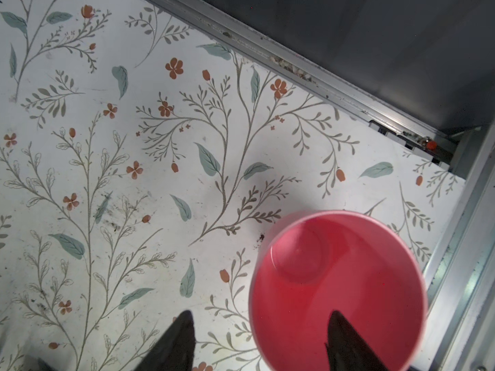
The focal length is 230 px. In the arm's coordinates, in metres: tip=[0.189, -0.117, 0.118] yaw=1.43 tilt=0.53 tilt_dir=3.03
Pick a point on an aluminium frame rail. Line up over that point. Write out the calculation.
Aluminium frame rail: pixel (459, 259)
Spot straight below the gripper: (258, 313)
Error right in the image: about 0.178 m
Error up in the image: about 0.001 m
Image right, in the arm's axes = (cos(yaw), sin(yaw)) = (cos(1.43), sin(1.43)) = (0.140, 0.990)
Image up, in the arm's axes = (-sin(yaw), cos(yaw)) = (-0.990, 0.140)
Move = error right * image right + error up * image up = 0.178 * (0.140, 0.990) + 0.001 * (-0.990, 0.140) = (0.024, 0.176) m
Target = tip + move = (0.189, -0.117) + (0.024, 0.176) = (0.213, 0.059) m
Length of the move = sqrt(0.024^2 + 0.176^2) = 0.178 m
Lined up to begin with (within 0.02 m)? 0.178 >= 0.02, so no
